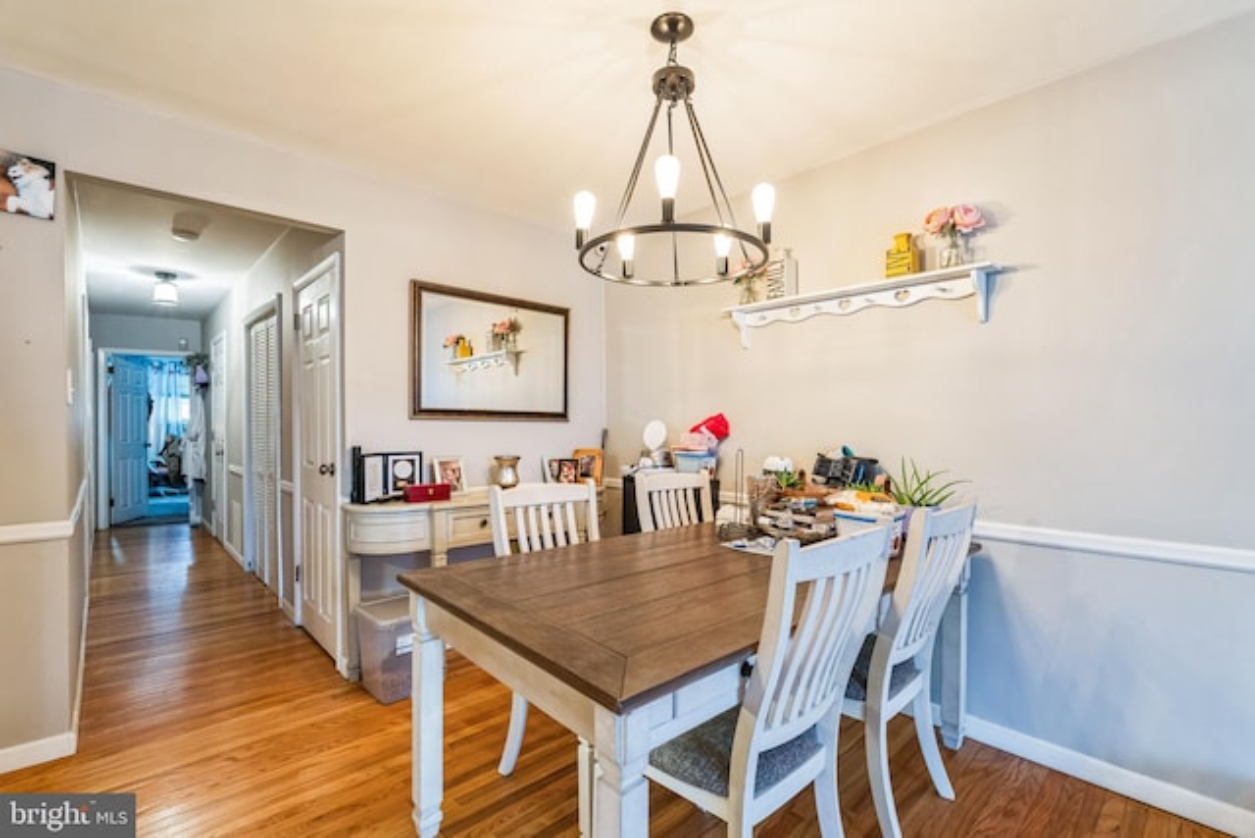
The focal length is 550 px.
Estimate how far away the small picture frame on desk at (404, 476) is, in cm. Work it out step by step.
Opposite edges: (399, 452), (399, 495)
Physical span ≈ 21.8 cm
Span in the image = 495 - 452 = 43 px
Distance from the camera = focal length × physical span / span in the image = 550 × 21.8 / 43 = 278.8 cm
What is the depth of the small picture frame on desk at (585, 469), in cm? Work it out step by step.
Opposite edges: (595, 447), (595, 485)
Physical span ≈ 24.3 cm
Span in the image = 485 - 447 = 38 px
Distance from the camera = focal length × physical span / span in the image = 550 × 24.3 / 38 = 351.7 cm
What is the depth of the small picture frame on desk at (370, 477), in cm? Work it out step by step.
Opposite edges: (369, 452), (369, 502)
Physical span ≈ 24.2 cm
Span in the image = 502 - 452 = 50 px
Distance from the camera = focal length × physical span / span in the image = 550 × 24.2 / 50 = 266.2 cm
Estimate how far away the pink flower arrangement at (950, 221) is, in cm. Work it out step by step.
Opposite edges: (923, 220), (985, 220)
Physical span ≈ 24.3 cm
Span in the image = 985 - 923 = 62 px
Distance from the camera = focal length × physical span / span in the image = 550 × 24.3 / 62 = 215.6 cm
